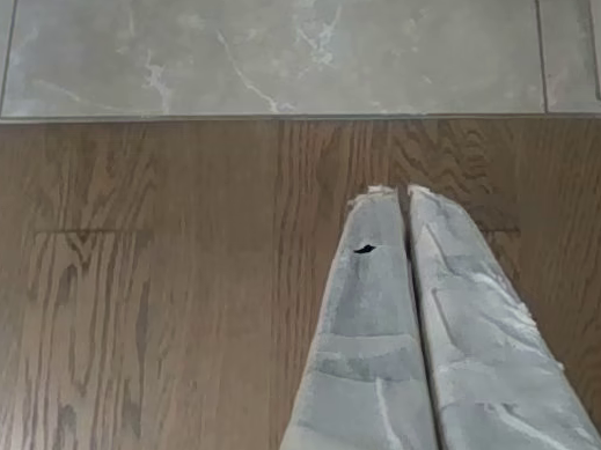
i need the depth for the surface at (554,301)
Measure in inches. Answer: 30.4 in
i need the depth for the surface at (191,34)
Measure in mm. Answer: 894 mm
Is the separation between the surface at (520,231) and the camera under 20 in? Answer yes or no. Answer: No
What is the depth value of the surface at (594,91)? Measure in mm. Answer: 841 mm
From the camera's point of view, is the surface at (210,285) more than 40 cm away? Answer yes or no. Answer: Yes
